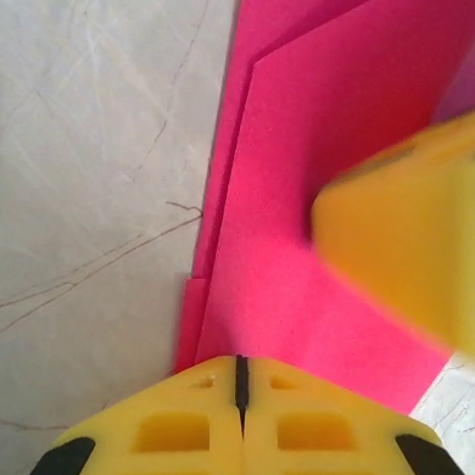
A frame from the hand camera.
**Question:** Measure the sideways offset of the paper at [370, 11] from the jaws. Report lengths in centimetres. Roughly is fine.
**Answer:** 3 cm to the right

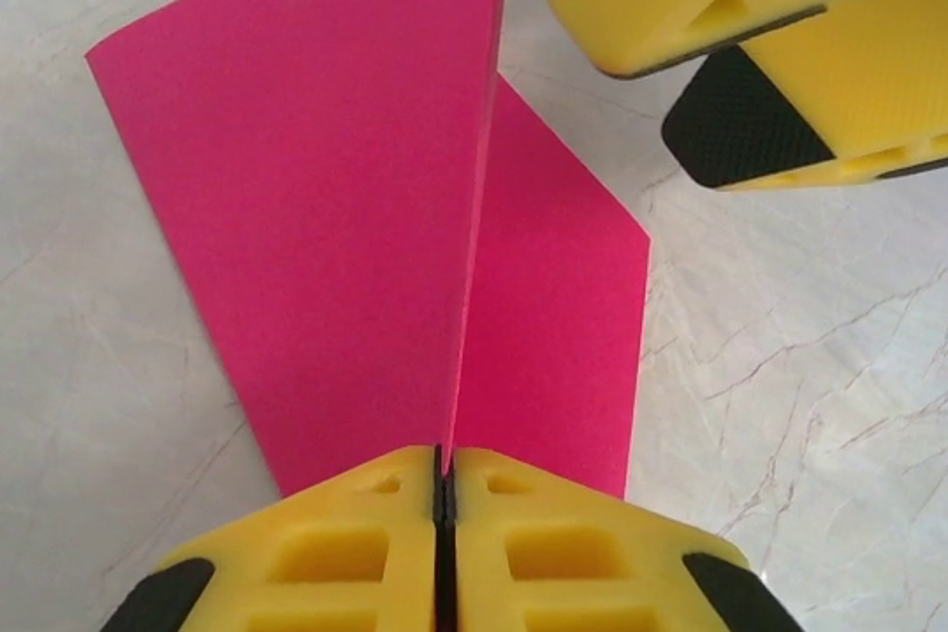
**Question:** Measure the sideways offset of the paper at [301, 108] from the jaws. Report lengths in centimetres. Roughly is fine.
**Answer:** 3 cm to the left

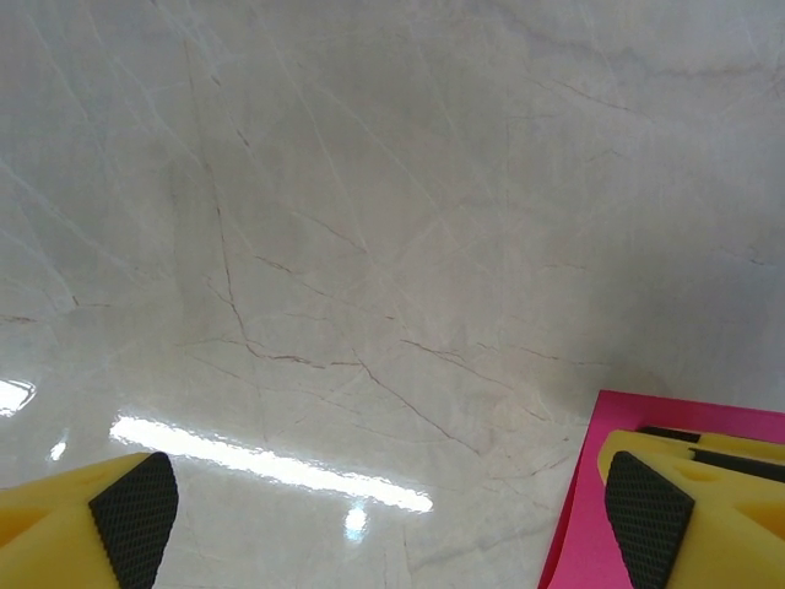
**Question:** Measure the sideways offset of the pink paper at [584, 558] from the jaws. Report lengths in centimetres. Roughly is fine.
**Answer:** 8 cm to the right

